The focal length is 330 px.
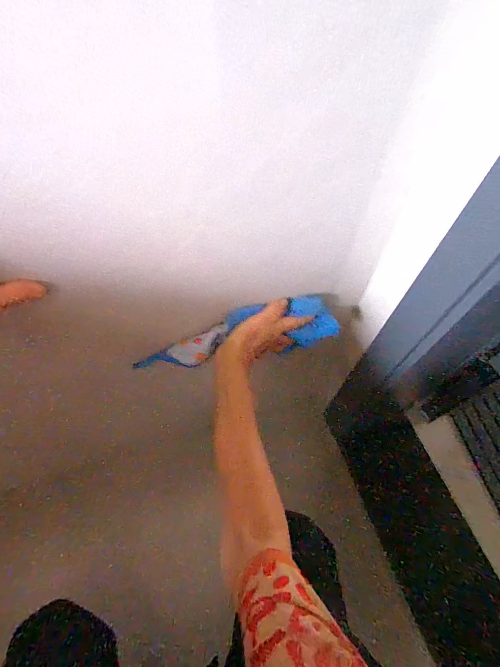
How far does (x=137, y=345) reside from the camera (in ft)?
1.31

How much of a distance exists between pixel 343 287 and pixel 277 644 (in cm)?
41.4

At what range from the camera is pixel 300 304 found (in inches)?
17.49

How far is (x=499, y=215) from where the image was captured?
263mm

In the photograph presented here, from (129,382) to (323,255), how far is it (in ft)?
1.02

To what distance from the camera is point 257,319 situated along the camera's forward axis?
16.32 inches

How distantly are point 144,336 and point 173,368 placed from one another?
0.05 metres

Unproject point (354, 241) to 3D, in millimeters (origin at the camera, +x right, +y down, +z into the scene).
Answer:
(147, -129, 471)

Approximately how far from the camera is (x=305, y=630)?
232 millimetres

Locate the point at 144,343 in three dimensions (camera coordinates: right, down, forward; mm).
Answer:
(-128, 13, 405)

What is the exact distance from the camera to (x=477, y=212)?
279 millimetres

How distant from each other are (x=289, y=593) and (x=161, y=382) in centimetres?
24.4

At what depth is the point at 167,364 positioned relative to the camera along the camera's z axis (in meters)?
0.42

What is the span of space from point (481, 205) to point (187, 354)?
33.9 centimetres

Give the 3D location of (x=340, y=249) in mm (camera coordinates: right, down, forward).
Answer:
(130, -120, 479)

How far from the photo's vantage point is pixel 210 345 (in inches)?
17.25

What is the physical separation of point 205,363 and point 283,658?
0.28 metres

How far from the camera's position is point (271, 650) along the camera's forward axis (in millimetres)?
229
